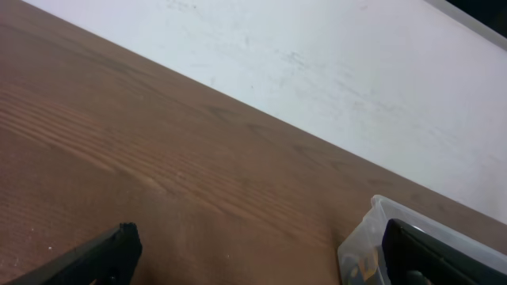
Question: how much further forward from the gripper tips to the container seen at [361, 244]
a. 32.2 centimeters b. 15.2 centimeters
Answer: b

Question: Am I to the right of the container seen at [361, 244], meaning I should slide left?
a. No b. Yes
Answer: a

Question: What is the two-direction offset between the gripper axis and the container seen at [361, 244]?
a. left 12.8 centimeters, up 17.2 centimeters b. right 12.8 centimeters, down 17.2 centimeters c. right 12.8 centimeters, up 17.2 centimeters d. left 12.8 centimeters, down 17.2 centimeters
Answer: b

